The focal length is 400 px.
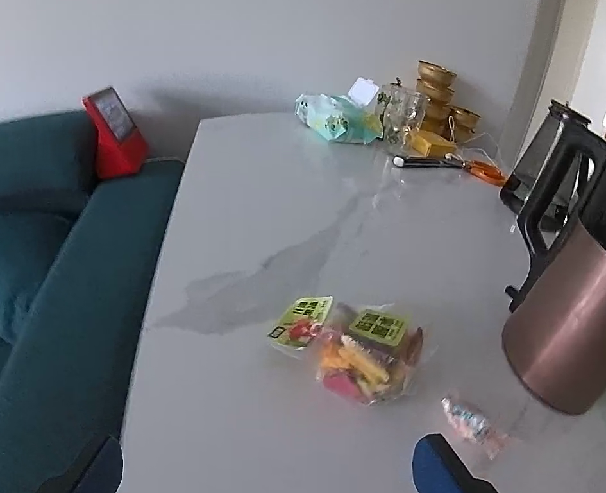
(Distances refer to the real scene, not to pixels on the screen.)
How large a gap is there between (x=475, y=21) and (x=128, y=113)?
92.0 cm

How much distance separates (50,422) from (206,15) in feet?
2.95

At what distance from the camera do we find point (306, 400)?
0.29m

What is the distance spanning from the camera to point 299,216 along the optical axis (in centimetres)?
51.3

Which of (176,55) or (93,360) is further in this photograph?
(176,55)

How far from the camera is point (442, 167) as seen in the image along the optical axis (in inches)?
31.78

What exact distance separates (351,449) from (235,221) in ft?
1.02

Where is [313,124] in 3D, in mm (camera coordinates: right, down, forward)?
(25, -261, 810)

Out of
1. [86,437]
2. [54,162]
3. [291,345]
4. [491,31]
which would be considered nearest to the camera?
[291,345]

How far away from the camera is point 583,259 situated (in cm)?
28.7

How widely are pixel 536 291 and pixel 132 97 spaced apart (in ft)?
3.19

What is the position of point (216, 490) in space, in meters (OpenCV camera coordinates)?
(-0.054, 0.155, 0.213)

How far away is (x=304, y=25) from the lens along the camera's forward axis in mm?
859

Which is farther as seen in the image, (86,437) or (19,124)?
(19,124)

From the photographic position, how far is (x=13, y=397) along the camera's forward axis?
347 mm

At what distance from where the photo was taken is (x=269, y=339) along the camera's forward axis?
12.20 inches

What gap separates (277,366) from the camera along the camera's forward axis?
31.0cm
